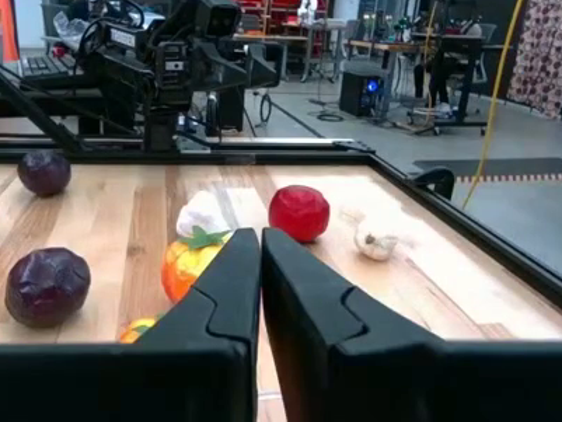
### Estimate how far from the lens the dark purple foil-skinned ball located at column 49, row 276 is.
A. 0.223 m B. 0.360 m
B

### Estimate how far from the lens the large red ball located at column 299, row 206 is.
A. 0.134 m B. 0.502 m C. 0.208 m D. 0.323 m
B

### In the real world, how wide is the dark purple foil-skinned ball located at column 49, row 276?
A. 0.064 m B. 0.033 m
A

